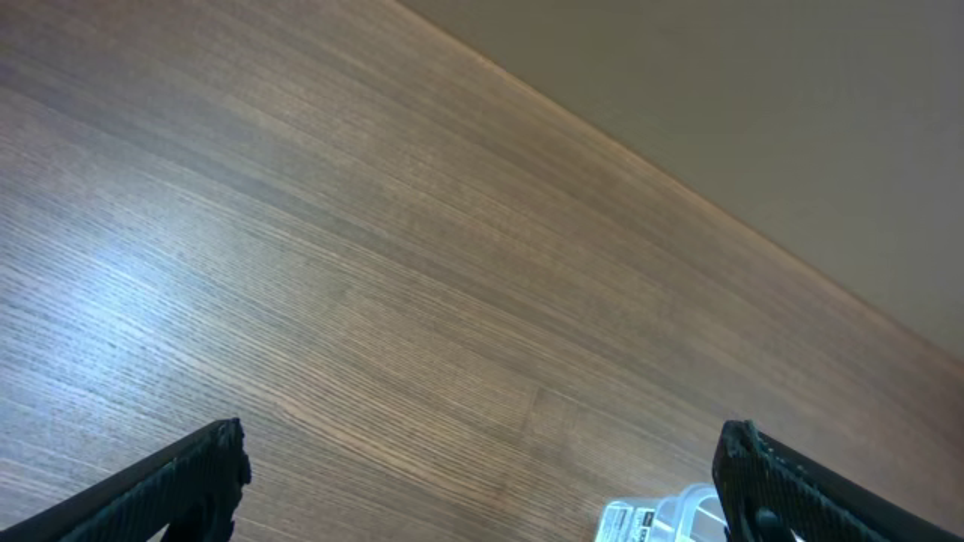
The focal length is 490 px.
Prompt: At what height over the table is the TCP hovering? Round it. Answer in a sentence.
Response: The tips are 25 centimeters up.

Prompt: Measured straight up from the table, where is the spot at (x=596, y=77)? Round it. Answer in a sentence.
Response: Its height is 5 centimeters.

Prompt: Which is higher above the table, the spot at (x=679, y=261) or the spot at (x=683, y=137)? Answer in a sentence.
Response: It's the spot at (x=683, y=137).

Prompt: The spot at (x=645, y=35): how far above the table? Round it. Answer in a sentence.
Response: It's 11 centimeters up.

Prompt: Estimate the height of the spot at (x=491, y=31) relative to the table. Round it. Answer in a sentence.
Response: Its height is 3 centimeters.

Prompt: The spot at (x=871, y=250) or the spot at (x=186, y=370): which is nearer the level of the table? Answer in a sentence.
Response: The spot at (x=186, y=370) is lower.

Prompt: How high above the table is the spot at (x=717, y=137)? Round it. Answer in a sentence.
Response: Its height is 7 centimeters.

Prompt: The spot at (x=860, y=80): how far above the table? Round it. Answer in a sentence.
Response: Its height is 18 centimeters.

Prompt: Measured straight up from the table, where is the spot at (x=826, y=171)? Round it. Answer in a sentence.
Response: It's 10 centimeters up.

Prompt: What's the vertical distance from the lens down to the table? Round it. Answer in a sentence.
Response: It's 35 centimeters up.

